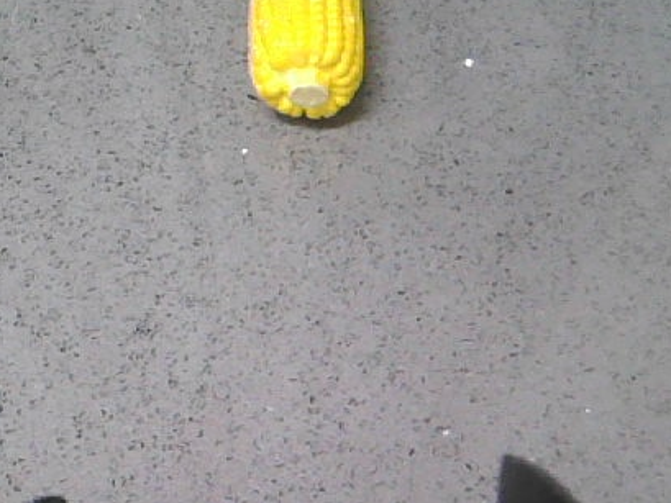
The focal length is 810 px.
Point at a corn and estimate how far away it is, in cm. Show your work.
Pixel: (307, 20)
Endpoints: (250, 36), (363, 36)
Size in the image = 363 - 250 = 113 px
Physical size ~ 4.9 cm
Depth = focal length * physical size / size in the image = 810 * 4.9 / 113 = 35.1 cm
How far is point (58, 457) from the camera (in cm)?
29.0
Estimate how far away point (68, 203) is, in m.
0.349
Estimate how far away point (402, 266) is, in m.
0.333
